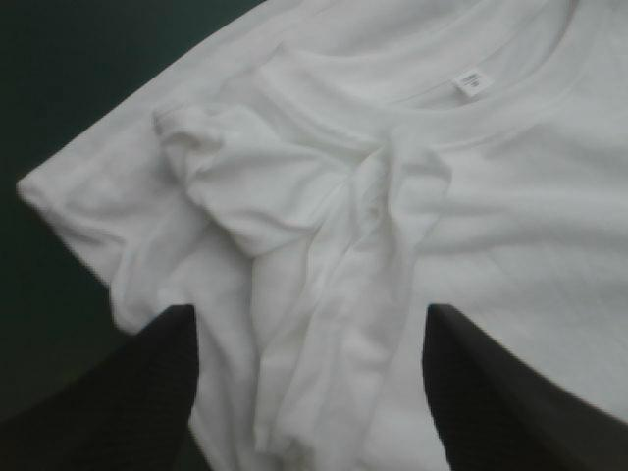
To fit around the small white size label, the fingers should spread 1.5 centimetres.
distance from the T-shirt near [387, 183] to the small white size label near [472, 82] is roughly 7.1 centimetres
